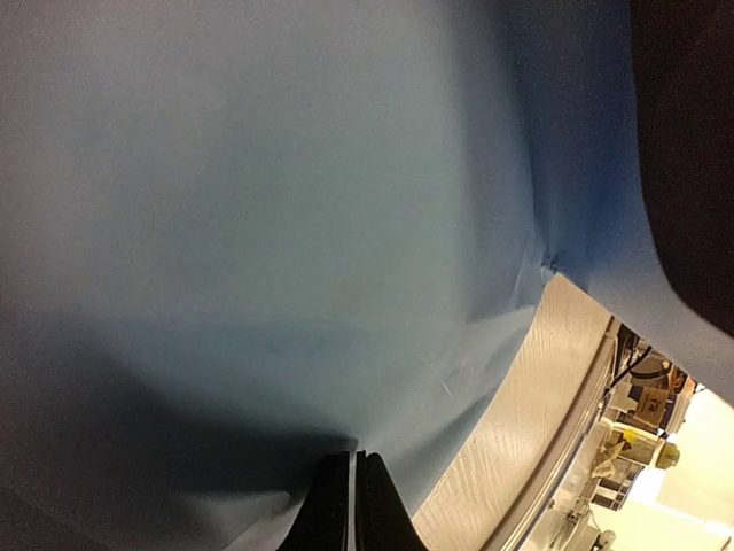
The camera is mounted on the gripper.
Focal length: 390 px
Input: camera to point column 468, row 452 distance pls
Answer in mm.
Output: 158 millimeters.
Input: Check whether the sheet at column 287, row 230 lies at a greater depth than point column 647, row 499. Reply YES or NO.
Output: NO.
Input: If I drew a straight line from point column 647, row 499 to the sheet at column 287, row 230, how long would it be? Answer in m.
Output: 5.277 meters.
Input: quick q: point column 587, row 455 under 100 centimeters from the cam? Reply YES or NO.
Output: YES.
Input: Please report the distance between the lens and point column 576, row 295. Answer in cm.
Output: 22.9 centimeters.
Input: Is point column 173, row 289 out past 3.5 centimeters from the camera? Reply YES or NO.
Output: YES.
